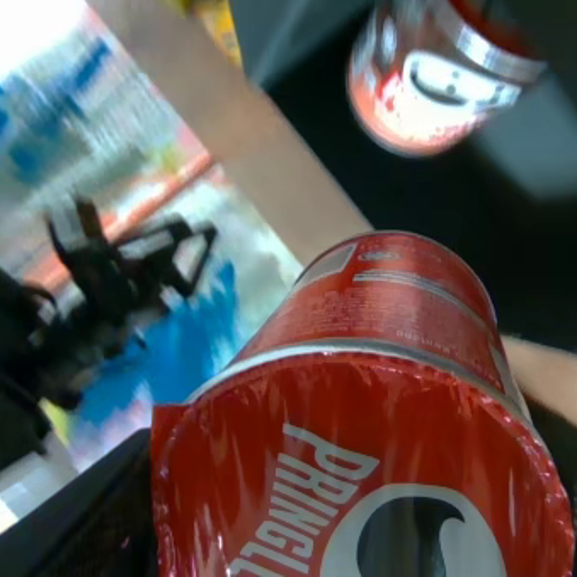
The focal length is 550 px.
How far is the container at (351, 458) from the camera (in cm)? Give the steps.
Real size ≈ 5.2 cm
Opposite edges: (188, 405), (523, 405)
Apparent size = 523 − 188 = 335 px
Distance = focal length × real size ÷ apparent size = 550 × 5.2 ÷ 335 = 8.5 cm
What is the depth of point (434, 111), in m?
0.204
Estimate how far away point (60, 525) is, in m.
0.062
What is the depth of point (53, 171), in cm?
116.5
